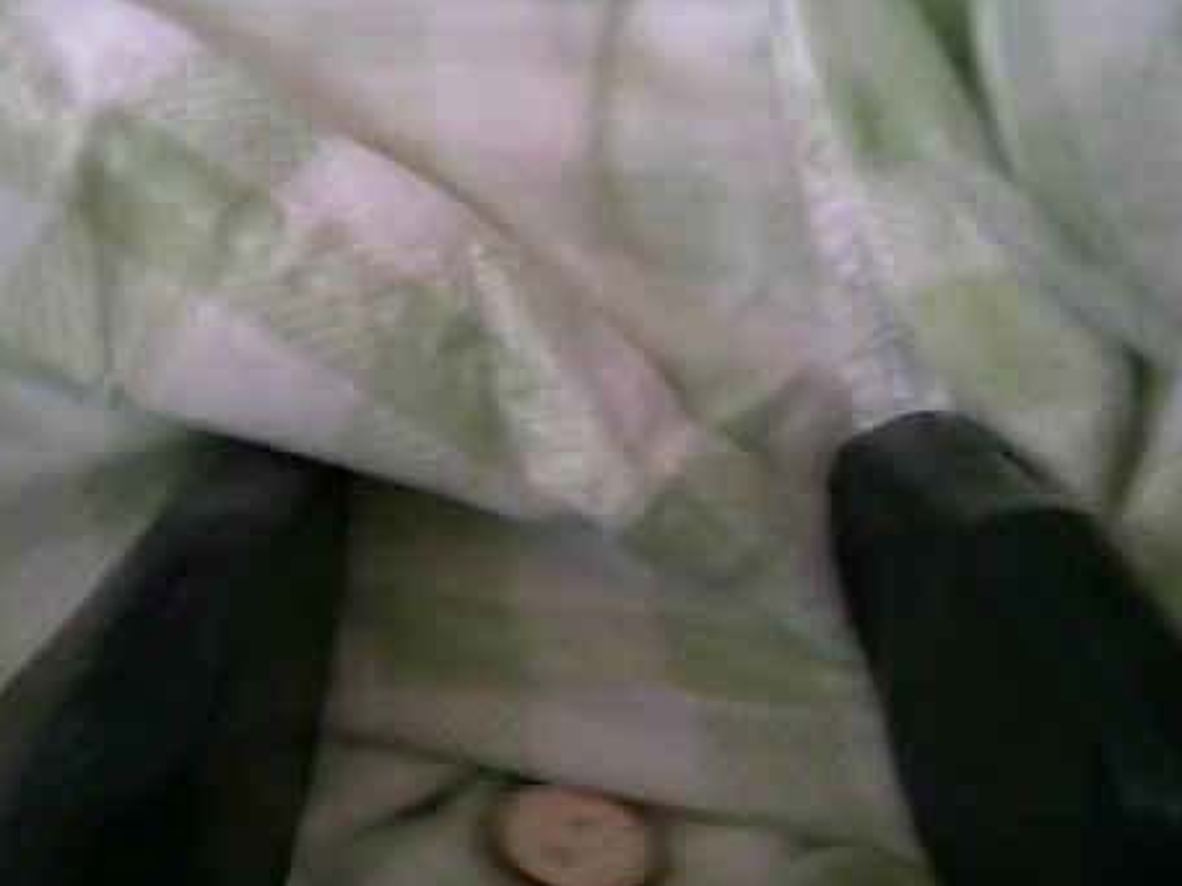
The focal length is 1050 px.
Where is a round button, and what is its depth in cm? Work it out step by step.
Pixel: (575, 843)
Opposite edges: (484, 847), (666, 847)
Apparent size = 666 − 484 = 182 px
True size ≈ 1.5 cm
Depth = focal length × true size ÷ apparent size = 1050 × 1.5 ÷ 182 = 8.7 cm
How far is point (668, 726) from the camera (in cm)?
8.8
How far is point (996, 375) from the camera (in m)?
0.091
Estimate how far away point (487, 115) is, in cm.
9.9
